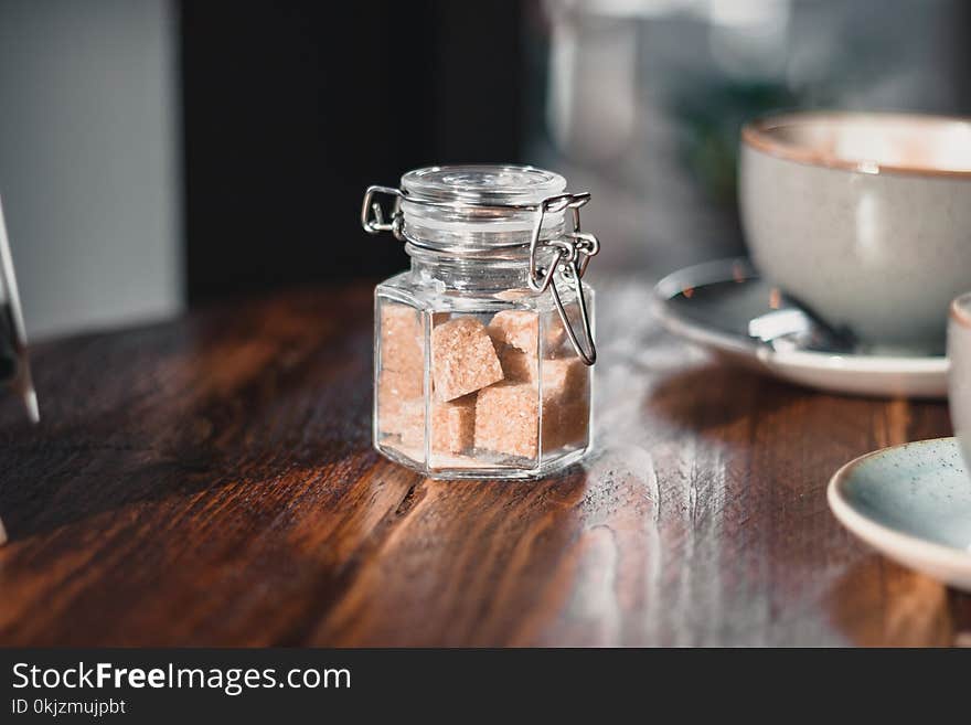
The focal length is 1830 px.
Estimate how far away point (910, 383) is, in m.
0.566
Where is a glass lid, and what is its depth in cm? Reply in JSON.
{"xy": [482, 184], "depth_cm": 49.6}
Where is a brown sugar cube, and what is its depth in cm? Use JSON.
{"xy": [565, 403], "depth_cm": 50.7}
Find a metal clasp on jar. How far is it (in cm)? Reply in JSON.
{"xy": [540, 275], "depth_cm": 50.1}
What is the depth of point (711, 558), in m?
0.456
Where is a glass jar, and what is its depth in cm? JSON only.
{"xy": [483, 324], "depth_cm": 49.3}
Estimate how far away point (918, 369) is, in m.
0.561
